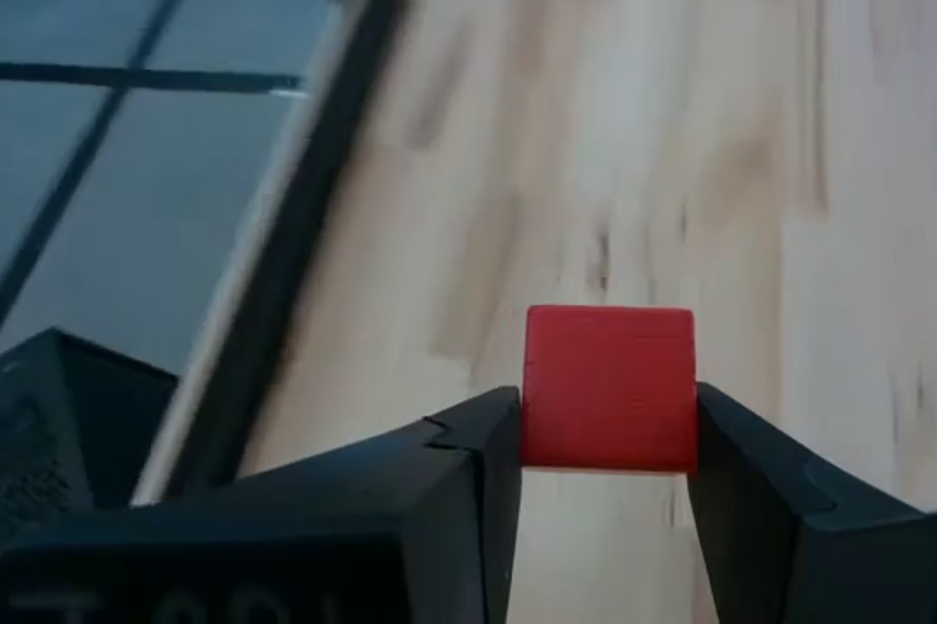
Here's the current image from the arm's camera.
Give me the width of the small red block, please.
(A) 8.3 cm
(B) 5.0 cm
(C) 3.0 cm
(C) 3.0 cm
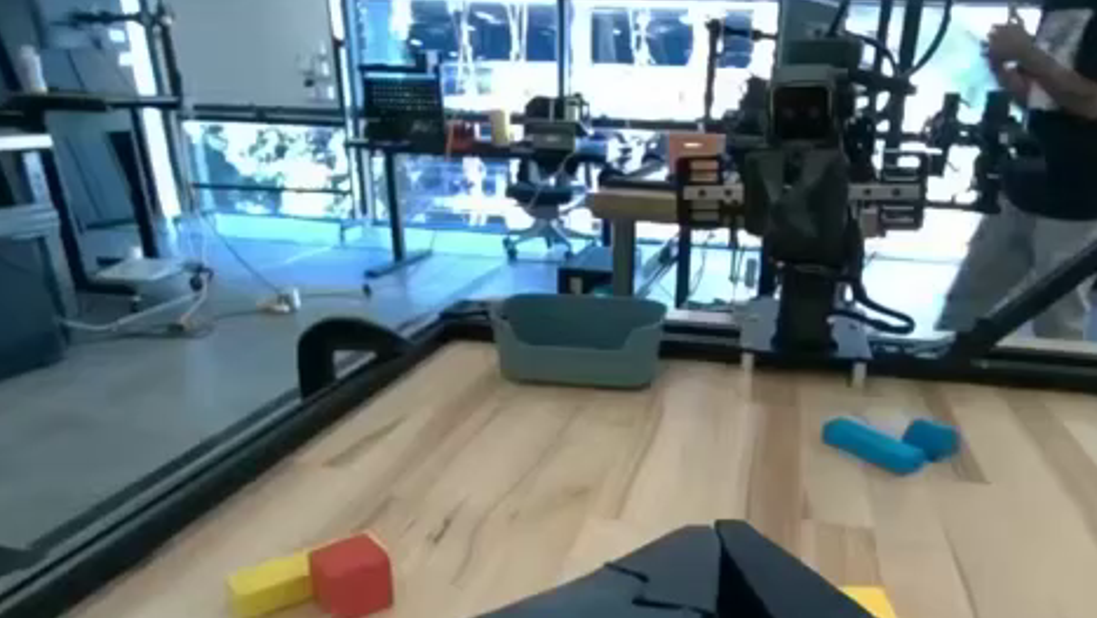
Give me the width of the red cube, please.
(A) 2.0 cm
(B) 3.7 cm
(B) 3.7 cm
